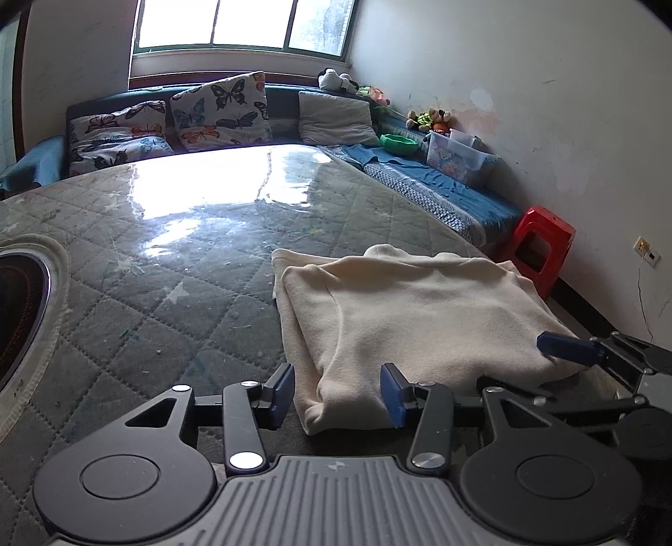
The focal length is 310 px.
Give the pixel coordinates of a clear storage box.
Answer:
(458, 158)

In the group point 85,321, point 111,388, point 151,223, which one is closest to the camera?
point 111,388

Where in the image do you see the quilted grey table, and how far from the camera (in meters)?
(147, 303), 0.211 meters

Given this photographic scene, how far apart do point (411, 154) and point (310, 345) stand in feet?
7.014

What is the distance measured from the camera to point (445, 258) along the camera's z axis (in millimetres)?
282

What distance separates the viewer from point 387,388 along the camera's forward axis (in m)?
0.128

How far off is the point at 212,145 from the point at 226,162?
137.7 centimetres

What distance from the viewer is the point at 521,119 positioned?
1.507 meters

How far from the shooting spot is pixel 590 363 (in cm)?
17.1

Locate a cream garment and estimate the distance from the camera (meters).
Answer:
(412, 311), 0.225 meters

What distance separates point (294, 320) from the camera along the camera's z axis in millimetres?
215

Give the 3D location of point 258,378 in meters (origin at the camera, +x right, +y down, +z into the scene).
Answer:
(-0.049, 0.051, 0.185)

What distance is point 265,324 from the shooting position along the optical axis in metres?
0.220

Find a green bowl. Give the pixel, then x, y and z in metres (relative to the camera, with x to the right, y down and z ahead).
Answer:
(399, 143), at (0.409, -1.025, 1.918)

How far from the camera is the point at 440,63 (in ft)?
5.961

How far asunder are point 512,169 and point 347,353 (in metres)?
2.061

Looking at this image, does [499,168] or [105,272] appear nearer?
[105,272]

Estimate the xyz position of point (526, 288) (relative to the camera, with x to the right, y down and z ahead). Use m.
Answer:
(0.188, -0.007, 0.276)

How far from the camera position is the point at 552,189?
4.905ft

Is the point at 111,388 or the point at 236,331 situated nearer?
the point at 111,388

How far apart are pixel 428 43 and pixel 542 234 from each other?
1781mm
